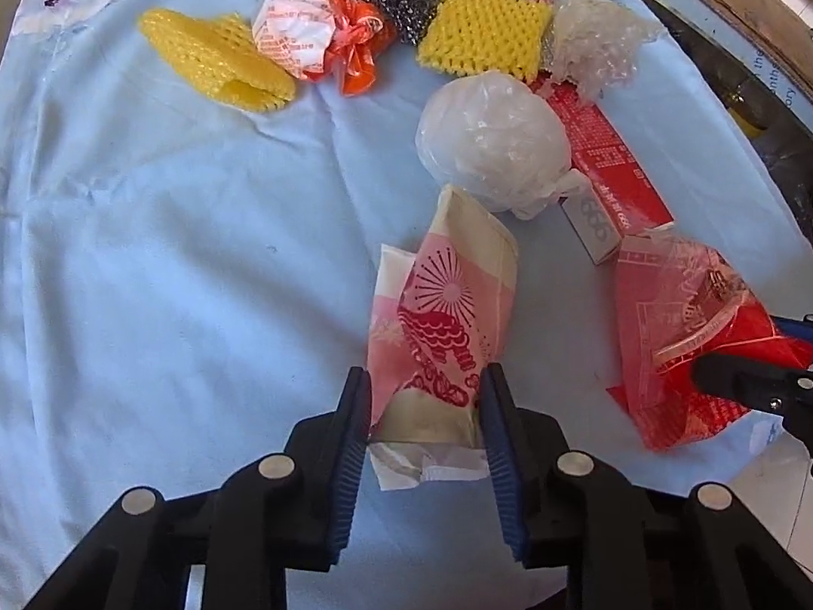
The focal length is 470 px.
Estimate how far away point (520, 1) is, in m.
0.23
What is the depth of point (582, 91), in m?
0.19
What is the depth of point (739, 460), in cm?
16.3
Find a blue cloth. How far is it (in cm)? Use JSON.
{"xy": [168, 260], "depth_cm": 15.5}
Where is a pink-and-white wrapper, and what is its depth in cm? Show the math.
Pixel: (445, 297)
Edges: (370, 330), (500, 349)
Span in the image = √((500 − 370)² + (349 − 330)²) = 131 px
Real span ≈ 4.0 cm
Depth = focal length × real span / span in the image = 470 × 4.0 / 131 = 14.4 cm
